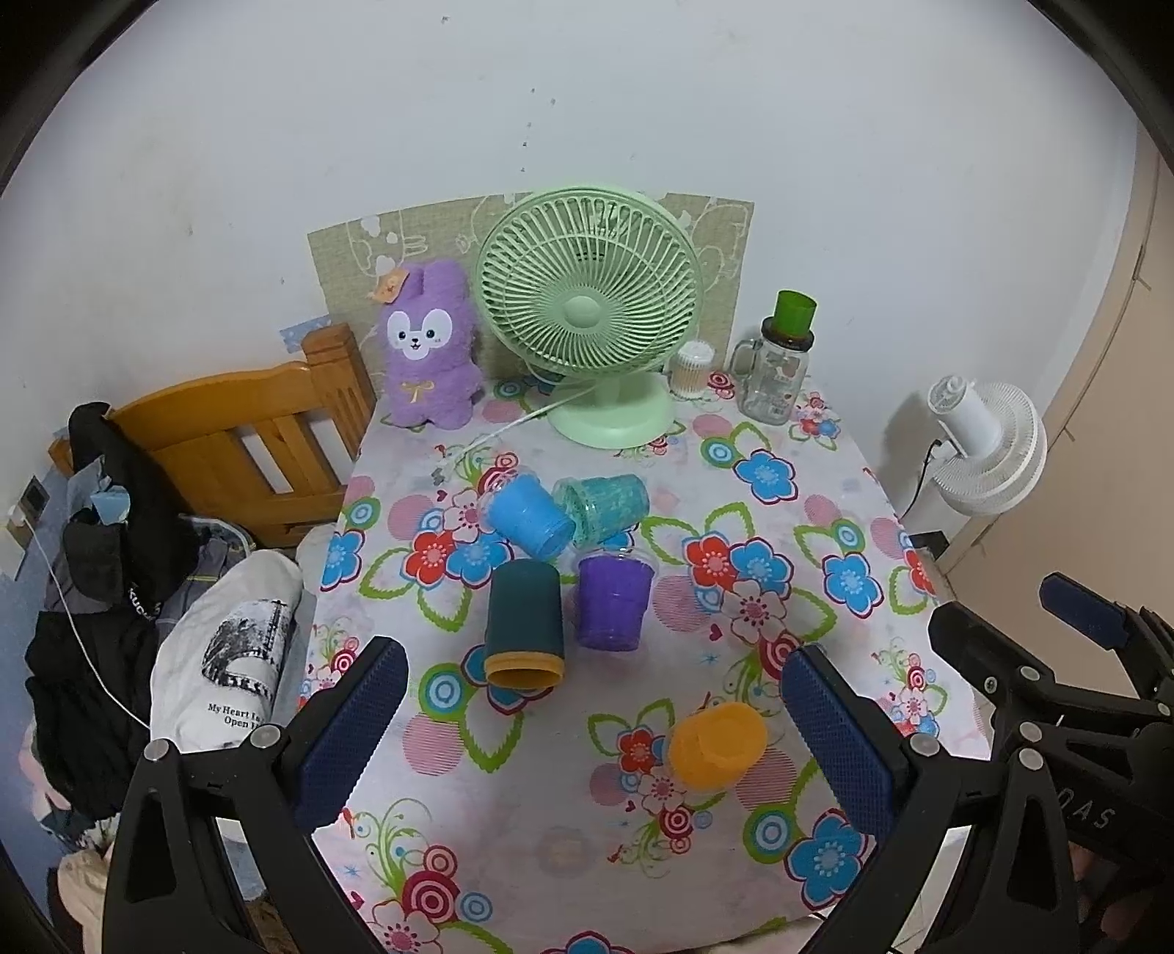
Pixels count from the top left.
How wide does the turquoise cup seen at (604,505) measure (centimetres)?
8.3 cm.
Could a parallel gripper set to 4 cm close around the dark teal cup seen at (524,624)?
No.
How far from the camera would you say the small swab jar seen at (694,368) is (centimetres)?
59.7 cm.
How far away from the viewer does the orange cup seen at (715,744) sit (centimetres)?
27.4 cm.
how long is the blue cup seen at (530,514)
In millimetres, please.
86 mm.
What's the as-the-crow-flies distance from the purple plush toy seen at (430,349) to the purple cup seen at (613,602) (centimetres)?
38.2 cm.
